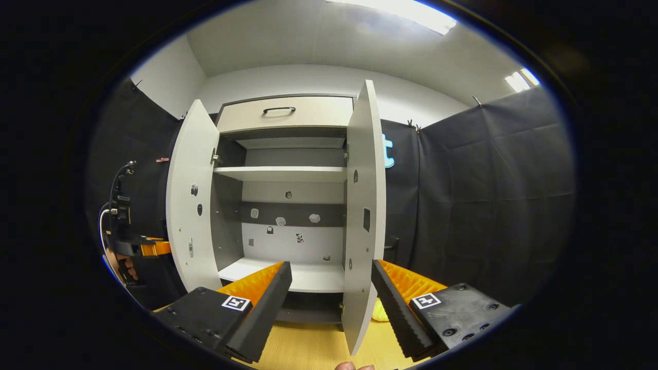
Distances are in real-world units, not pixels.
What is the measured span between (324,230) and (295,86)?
3.435ft

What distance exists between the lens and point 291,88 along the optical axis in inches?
29.29

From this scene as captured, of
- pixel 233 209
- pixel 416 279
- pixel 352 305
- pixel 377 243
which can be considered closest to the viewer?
pixel 416 279

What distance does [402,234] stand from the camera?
781 millimetres

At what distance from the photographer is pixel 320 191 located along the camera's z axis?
0.687 meters

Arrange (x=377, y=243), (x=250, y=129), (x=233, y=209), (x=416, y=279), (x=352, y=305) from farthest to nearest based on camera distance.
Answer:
(x=233, y=209)
(x=250, y=129)
(x=352, y=305)
(x=377, y=243)
(x=416, y=279)

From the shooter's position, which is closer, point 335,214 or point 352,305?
point 352,305

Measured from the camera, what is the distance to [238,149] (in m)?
0.549

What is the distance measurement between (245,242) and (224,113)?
2.122ft

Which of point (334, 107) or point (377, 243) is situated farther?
point (334, 107)

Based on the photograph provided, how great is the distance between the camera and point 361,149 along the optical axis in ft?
0.947

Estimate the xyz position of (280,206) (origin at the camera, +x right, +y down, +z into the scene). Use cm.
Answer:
(-21.5, 4.7, 66.1)

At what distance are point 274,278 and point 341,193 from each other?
615 mm

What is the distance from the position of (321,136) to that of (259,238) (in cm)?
55.9

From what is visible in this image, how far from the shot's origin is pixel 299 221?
67.4 centimetres

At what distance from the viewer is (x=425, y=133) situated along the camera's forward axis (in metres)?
0.740

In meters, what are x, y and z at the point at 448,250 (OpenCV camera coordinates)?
(0.616, 0.313, 0.565)

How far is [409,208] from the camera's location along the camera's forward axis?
78.5cm

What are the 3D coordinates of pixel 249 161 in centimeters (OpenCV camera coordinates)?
(-36.9, -18.9, 62.7)

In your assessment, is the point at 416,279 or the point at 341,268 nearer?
the point at 416,279

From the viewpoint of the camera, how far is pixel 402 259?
781 mm

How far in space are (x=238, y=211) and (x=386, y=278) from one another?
0.672 m

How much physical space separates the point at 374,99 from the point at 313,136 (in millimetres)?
336
